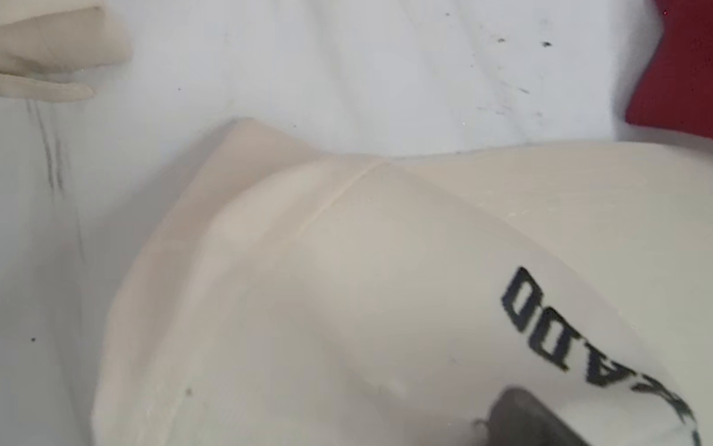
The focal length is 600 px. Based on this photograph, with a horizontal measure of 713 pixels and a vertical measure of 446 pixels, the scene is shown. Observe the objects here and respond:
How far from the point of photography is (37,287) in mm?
194

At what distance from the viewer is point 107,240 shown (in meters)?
0.203

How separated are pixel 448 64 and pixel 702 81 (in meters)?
0.083

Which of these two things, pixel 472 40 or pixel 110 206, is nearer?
pixel 110 206

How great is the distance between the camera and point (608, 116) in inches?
10.05

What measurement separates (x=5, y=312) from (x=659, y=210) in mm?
223

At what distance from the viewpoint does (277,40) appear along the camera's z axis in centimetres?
23.6

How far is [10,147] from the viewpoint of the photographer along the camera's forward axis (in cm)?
20.2

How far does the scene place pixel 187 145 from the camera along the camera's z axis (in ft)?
0.713

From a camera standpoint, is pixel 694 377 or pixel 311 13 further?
pixel 311 13

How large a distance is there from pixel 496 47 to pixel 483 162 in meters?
0.050

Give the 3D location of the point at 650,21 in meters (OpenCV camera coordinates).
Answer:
(0.117, -0.080, 0.272)

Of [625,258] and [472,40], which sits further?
[472,40]

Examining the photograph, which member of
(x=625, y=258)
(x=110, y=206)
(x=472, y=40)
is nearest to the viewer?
(x=110, y=206)

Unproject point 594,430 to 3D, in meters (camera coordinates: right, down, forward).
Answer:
(0.049, 0.040, 0.161)

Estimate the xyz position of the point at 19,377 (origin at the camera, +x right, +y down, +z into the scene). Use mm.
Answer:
(-107, 47, 186)

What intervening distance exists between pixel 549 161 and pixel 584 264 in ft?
0.119

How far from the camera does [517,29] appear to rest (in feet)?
0.849

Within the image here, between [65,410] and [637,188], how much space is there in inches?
8.03

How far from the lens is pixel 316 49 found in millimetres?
238

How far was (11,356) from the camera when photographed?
0.187 meters

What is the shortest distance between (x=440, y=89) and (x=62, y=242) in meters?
0.152

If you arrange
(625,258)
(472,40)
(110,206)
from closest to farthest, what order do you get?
1. (110,206)
2. (625,258)
3. (472,40)
